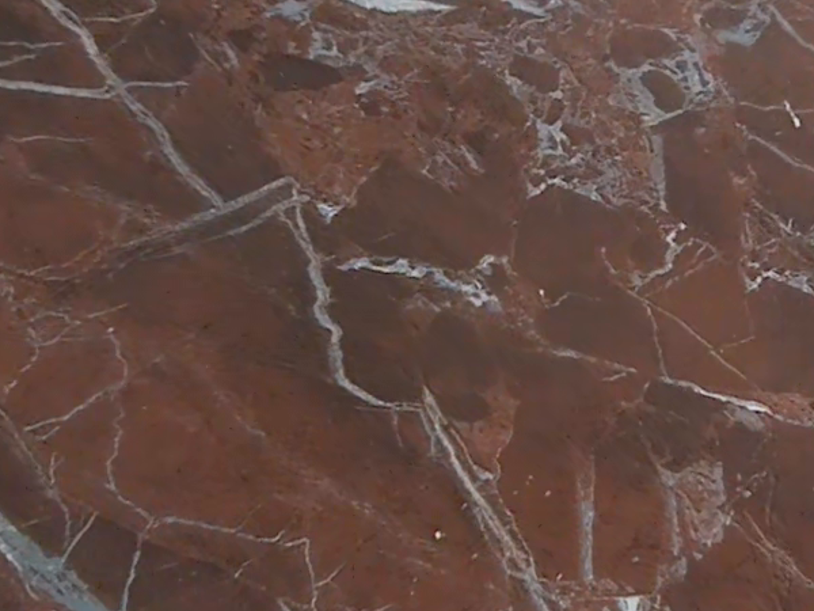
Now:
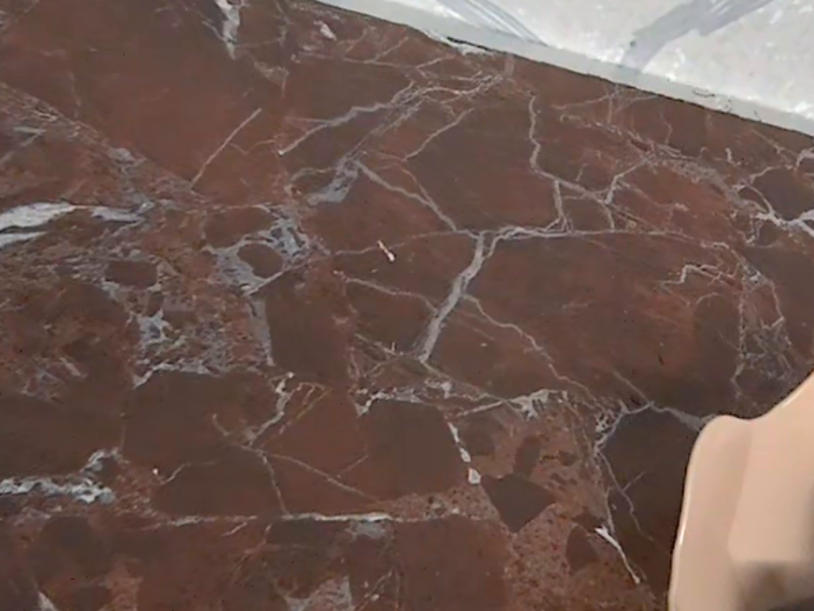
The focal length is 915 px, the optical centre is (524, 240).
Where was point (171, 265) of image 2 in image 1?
[574, 74]
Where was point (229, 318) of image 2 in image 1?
[626, 147]
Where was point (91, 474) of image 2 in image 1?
[480, 277]
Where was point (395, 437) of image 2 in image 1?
[783, 326]
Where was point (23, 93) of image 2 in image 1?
out of view
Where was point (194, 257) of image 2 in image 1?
[597, 71]
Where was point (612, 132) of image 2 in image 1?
out of view
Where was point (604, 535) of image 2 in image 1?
out of view
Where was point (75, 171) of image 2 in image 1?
out of view
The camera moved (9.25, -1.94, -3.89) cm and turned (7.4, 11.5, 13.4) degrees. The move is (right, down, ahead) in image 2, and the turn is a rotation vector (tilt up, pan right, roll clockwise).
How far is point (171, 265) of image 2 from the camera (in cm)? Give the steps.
Same point in image 1: (574, 74)
Lens distortion: small, but non-square pixels can throw off triangulation
Depth ≈ 39.9 cm
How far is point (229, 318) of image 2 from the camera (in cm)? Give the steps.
Same point in image 1: (626, 147)
Lens distortion: small
Without the rotation = (626, 147) rotated by (-7.4, -11.5, -13.4) degrees = (433, 265)
Parallax in x = 433 - 229 = 204 px
Pixels from centre = 433 - 524 = -91 px
Depth = (focal length × move right - pixels from centre × move ahead) / parallax = (915 × 9.25 - (-91) × (-3.89)) / 204 = (8463.75 - 353.99) / 204 = 8109.76 / 204 = 39.8 cm
